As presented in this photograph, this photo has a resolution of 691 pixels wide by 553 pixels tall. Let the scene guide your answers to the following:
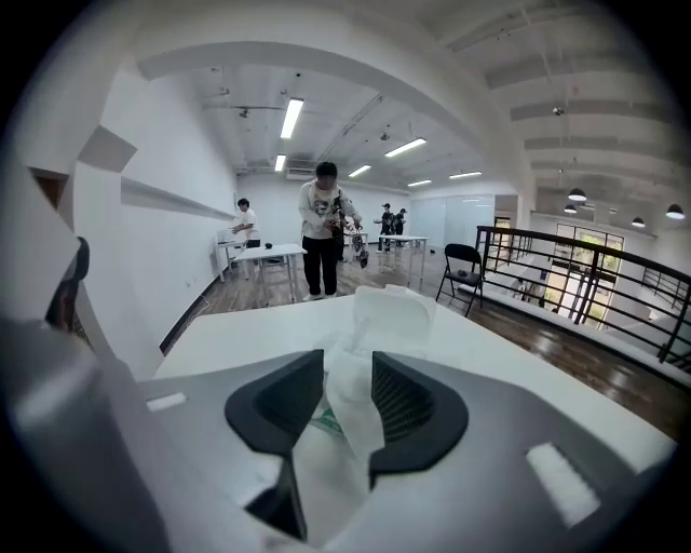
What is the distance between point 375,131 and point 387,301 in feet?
16.234

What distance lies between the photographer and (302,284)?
2655 mm

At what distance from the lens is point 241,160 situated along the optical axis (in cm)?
367.8

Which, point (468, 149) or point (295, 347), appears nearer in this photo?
point (295, 347)

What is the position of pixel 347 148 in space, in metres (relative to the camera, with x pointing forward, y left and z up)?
(4.316, 0.055, 3.773)

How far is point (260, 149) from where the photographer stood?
135.56 inches

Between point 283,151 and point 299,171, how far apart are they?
1047 mm

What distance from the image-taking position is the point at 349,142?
3926mm

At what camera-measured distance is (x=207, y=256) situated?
2465 mm

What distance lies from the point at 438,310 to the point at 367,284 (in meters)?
2.368

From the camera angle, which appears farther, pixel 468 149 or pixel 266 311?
pixel 468 149

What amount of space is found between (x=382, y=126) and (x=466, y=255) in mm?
3869

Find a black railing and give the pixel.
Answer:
[583,281]

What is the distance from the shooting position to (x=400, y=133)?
134.89 inches

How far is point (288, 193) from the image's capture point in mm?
5247

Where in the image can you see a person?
(324, 227)

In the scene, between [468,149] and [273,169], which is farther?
[273,169]

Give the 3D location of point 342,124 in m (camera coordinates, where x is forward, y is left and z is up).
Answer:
(2.959, 0.139, 3.328)

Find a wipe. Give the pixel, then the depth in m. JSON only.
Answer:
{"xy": [355, 406], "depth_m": 0.109}

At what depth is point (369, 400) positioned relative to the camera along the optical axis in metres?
0.107
